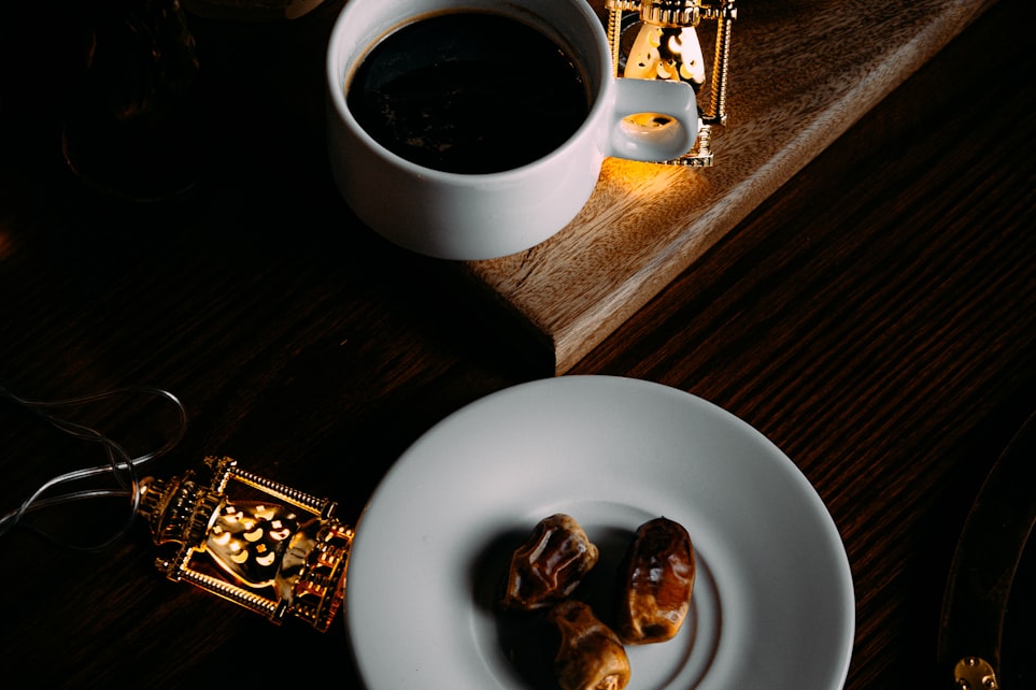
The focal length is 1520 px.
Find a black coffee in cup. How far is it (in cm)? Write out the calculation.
Pixel: (468, 91)
Edge pixels: (350, 89), (589, 99)
Apparent span = √((589 − 350)² + (99 − 89)²) = 239 px
Physical span ≈ 7.1 cm
Depth = focal length × physical span ÷ apparent span = 1520 × 7.1 ÷ 239 = 45.2 cm
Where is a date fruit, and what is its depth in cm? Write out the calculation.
Pixel: (655, 583)
Edge pixels: (642, 644), (669, 520)
Apparent span = √((669 − 642)² + (644 − 520)²) = 127 px
Physical span ≈ 3.4 cm
Depth = focal length × physical span ÷ apparent span = 1520 × 3.4 ÷ 127 = 40.7 cm
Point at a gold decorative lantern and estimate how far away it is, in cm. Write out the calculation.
Pixel: (251, 541)
Edge pixels: (141, 492), (343, 583)
Apparent span = √((343 − 141)² + (583 − 492)²) = 222 px
Physical span ≈ 6.4 cm
Depth = focal length × physical span ÷ apparent span = 1520 × 6.4 ÷ 222 = 43.8 cm
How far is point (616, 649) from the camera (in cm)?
39.8
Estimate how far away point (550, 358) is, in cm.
46.4
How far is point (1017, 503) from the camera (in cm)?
43.4
